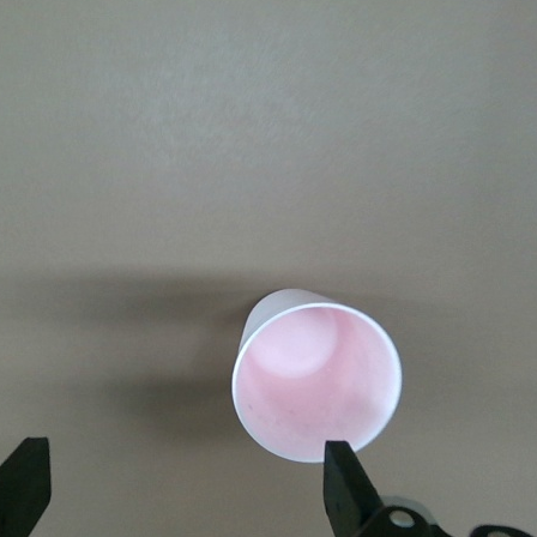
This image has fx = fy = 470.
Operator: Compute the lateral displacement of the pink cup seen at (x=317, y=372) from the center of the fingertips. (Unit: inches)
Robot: 2.8 in right
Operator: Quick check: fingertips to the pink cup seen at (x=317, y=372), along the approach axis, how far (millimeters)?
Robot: Approximately 124 mm
